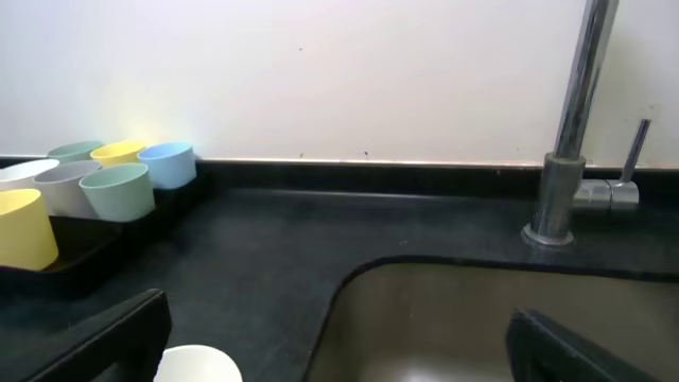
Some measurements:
If the faucet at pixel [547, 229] is tapped gently on its right side as the camera sees it, so it shifts a bit, are the mint cup at pixel [117, 187] and the faucet further apart or closer together afterwards? Closer together.
Would a robot be mistaken if it reported that the faucet appears right of the mint cup at pixel [117, 187] in the camera image? No.
Going from the top of the image toward the bottom, which do you get to later: the faucet or the white cup at pixel [192, 362]? The white cup.
Sideways bump of the white cup at pixel [192, 362] with the gripper: trailing edge is left or right, camera view? Right.
